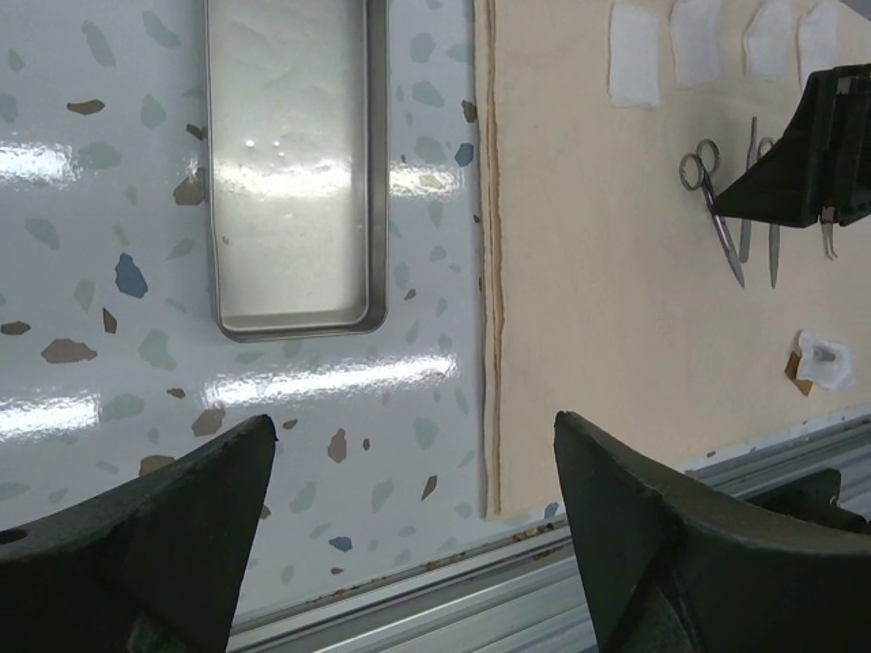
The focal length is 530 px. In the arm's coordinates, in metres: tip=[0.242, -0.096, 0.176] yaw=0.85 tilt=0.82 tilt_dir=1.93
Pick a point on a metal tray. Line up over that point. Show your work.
Metal tray: at (297, 67)
Where the gripper would land: (291, 338)
Gap right in the picture ≈ 0.009 m
Gap up in the picture ≈ 0.143 m
Picture right, in the arm's axes = (cos(yaw), sin(yaw)) = (cos(0.85), sin(0.85)) = (0.660, 0.751)
Picture up, in the arm's axes = (-sin(yaw), cos(yaw)) = (-0.751, 0.660)
Move = gap right × picture right + gap up × picture up = 0.009 × (0.660, 0.751) + 0.143 × (-0.751, 0.660) = (-0.101, 0.101) m
Target = tip + move = (0.242, -0.096) + (-0.101, 0.101) = (0.141, 0.005) m
Length of the move = √((-0.101)² + 0.101²) = 0.143 m
Lined up to begin with (within 0.02 m)? 0.143 ≥ 0.02, so no
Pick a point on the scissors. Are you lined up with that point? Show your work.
Scissors: at (697, 157)
Where the gripper would land: (291, 338)
Gap right in the picture ≈ 0.327 m
Gap up in the picture ≈ 0.126 m
Picture right, in the arm's axes = (cos(yaw), sin(yaw)) = (cos(0.85), sin(0.85)) = (0.660, 0.751)
Picture up, in the arm's axes = (-sin(yaw), cos(yaw)) = (-0.751, 0.660)
Move = gap right × picture right + gap up × picture up = 0.327 × (0.660, 0.751) + 0.126 × (-0.751, 0.660) = (0.121, 0.329) m
Target = tip + move = (0.242, -0.096) + (0.121, 0.329) = (0.363, 0.233) m
Length of the move = √(0.121² + 0.329²) = 0.351 m
Lined up (within 0.02 m)? 0.351 ≥ 0.02, so no
